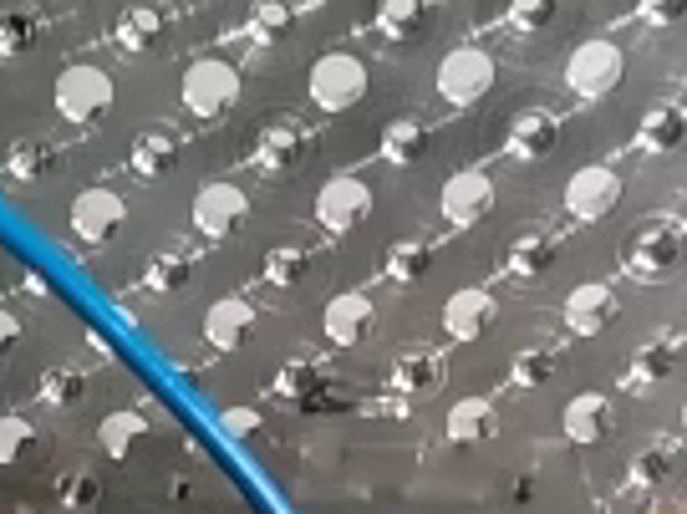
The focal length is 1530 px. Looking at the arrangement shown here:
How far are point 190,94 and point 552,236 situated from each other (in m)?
0.06

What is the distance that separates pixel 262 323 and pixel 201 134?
3.4cm

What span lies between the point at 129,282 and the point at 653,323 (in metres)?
0.09

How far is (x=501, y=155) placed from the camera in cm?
24.8

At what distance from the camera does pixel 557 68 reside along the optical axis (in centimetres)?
24.3

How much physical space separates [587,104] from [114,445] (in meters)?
0.10

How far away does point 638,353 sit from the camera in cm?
26.0

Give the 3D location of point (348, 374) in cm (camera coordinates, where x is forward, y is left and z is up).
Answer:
(26.1, -0.1, -2.0)

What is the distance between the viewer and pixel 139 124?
24.6 centimetres

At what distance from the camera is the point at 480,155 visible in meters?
0.25

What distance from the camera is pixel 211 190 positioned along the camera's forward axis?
0.823ft

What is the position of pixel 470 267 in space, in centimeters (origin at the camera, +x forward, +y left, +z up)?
(25.5, -2.1, -0.2)

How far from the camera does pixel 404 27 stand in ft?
0.79

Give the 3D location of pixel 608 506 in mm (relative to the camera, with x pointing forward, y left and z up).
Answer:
(271, -47, -44)

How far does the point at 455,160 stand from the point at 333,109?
0.85 inches

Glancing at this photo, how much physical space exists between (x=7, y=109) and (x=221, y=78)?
0.04 m

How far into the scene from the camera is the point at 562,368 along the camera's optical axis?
0.855ft

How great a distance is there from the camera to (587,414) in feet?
0.87
